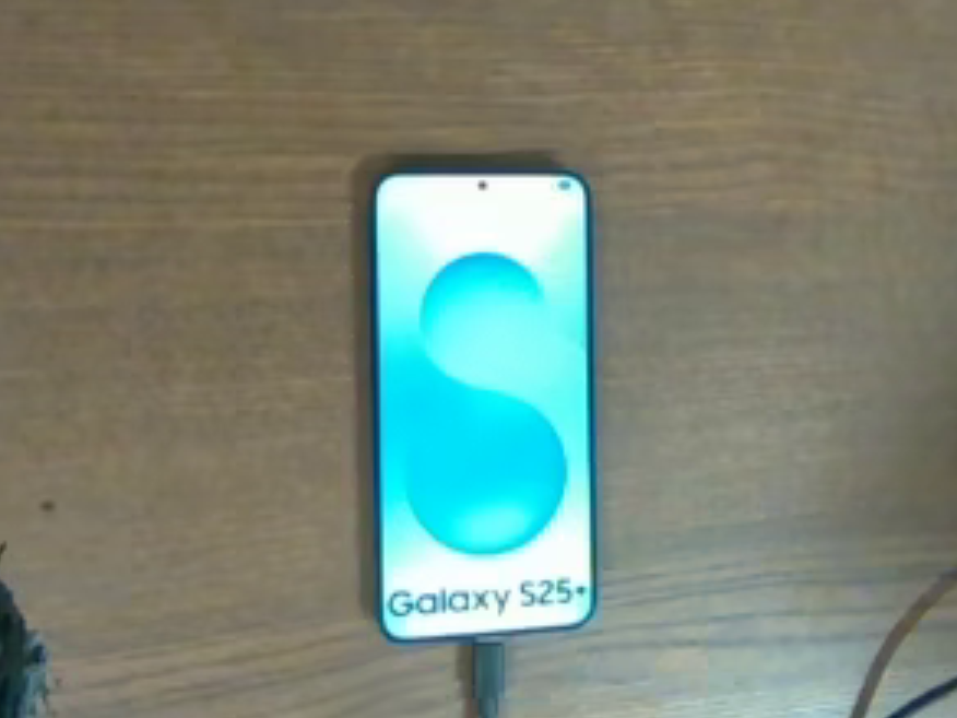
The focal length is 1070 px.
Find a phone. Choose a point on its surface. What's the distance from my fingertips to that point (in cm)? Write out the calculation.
Where the fingertips would meet: pixel (541, 645), depth ≈ 9.5 cm
Phone: pixel (480, 234), depth ≈ 36.2 cm
Forward = object depth - fingertip depth = 36.2 - 9.5 = 26.7 cm
Right of the fingertips ≈ -2.4 cm
Down from the fingertips ≈ -4.5 cm
Distance = sqrt(forward^2 + right^2 + down^2) = sqrt(26.7^2 + (-2.4)^2 + (-4.5)^2) = 27.2 cm
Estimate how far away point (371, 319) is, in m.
0.357
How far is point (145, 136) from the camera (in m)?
0.348
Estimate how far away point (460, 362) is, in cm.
36.0
